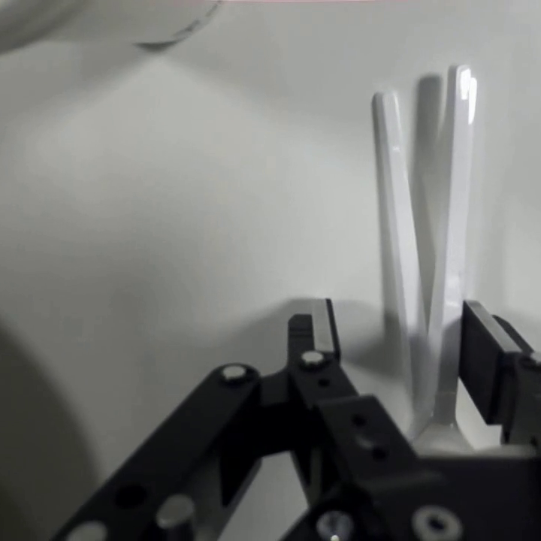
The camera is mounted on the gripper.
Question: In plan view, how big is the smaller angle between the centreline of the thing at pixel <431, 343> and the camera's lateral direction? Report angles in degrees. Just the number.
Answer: 85

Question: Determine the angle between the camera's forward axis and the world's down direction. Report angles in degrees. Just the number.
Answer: 19

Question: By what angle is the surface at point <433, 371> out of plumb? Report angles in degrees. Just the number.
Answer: 69

